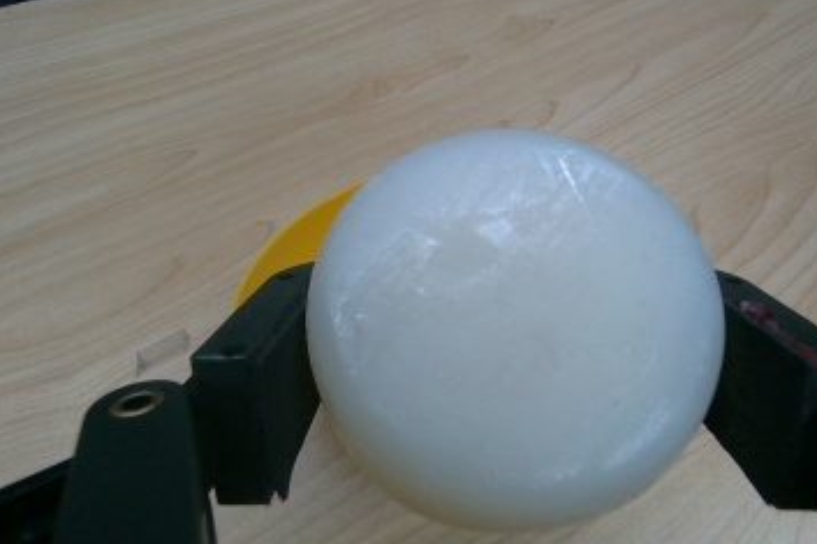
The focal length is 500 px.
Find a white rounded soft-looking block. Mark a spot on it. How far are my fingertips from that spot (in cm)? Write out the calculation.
Where the fingertips would meet: at (494, 299), depth ≈ 11.4 cm
White rounded soft-looking block: at (517, 315), depth ≈ 7.2 cm
Ahead = object depth − fingertip depth = 7.2 − 11.4 = -4.2 cm
Right of the fingertips ≈ 0.0 cm
Down from the fingertips ≈ 0.0 cm
Distance = √(ahead² + right² + down²) = √((-4.2)² + 0.0² + 0.0²) = 4.2 cm
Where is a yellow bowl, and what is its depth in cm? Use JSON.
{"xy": [292, 248], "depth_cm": 17.0}
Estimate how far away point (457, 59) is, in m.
0.301
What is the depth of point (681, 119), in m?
0.281
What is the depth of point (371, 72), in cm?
29.2
